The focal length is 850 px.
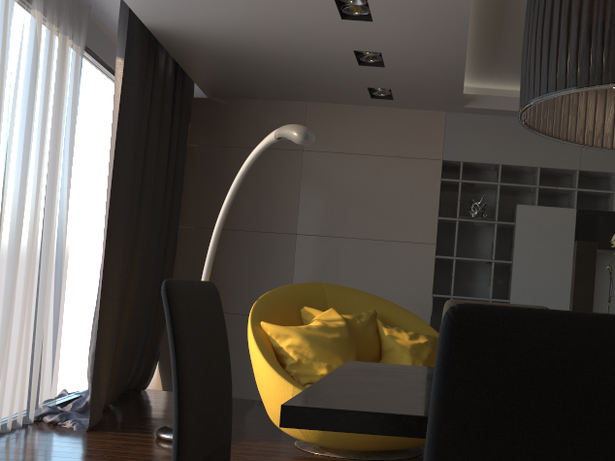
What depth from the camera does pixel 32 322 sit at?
546 centimetres

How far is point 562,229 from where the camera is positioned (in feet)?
22.3

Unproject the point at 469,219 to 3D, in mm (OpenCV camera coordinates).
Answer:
(1331, -92, 6928)

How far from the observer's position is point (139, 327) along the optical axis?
6.62 meters

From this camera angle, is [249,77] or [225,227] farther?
[225,227]

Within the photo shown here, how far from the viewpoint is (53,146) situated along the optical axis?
5.54m

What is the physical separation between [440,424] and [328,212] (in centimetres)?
608

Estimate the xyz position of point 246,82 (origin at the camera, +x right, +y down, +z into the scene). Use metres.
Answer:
(-0.45, -1.13, 6.77)

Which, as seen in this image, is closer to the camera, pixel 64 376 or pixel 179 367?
pixel 179 367

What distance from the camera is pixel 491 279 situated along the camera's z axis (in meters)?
6.88

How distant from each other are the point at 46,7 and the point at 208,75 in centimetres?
154

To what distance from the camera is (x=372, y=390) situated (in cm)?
180

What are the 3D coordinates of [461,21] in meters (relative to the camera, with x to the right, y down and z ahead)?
(0.85, -1.16, 4.73)

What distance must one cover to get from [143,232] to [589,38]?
16.3ft

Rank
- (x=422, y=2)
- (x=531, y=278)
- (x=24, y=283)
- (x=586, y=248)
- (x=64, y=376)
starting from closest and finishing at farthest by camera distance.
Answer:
(x=586, y=248) < (x=422, y=2) < (x=24, y=283) < (x=64, y=376) < (x=531, y=278)

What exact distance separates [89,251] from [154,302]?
2.11ft

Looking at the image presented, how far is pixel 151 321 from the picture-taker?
6.95 meters

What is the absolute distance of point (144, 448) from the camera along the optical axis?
16.0 feet

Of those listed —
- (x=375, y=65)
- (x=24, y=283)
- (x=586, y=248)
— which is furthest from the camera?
(x=375, y=65)

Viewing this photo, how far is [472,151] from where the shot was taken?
22.9ft

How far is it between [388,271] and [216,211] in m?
1.54

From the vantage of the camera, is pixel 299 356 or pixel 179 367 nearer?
pixel 179 367

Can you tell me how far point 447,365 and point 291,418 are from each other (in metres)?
0.53
